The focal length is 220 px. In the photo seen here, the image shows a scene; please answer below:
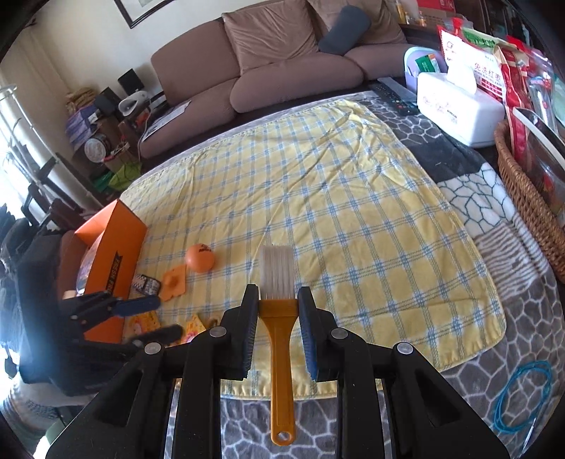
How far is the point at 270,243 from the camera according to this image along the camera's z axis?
0.271 m

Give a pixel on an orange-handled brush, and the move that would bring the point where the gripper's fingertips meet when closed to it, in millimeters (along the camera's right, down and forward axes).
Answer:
(281,353), offset (1, 18, -40)

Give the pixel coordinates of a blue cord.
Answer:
(523, 399)

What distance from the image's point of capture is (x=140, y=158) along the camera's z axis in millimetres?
1064

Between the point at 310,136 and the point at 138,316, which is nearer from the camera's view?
the point at 138,316

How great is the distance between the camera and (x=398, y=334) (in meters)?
0.161

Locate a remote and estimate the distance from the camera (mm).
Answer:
[396,95], 358 mm

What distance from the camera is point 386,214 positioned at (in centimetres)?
23.7

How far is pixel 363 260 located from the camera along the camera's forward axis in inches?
8.54

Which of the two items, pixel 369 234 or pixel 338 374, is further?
pixel 369 234

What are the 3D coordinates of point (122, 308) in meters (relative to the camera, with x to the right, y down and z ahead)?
(-0.168, 0.081, 0.182)

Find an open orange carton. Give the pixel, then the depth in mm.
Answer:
(109,254), 280 mm

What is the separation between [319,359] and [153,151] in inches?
49.23

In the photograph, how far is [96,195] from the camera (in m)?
1.043

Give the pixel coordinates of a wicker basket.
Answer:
(526, 198)

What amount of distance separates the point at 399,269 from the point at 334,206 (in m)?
0.117

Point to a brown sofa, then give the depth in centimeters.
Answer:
(283, 71), 81.3 centimeters

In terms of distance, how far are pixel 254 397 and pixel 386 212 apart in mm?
253

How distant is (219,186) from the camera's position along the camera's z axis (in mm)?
383

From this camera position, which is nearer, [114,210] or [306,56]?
[114,210]

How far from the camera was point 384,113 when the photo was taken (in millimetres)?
363

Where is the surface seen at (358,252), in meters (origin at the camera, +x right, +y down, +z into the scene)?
(0.088, 0.020, 0.224)

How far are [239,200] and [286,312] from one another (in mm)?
258
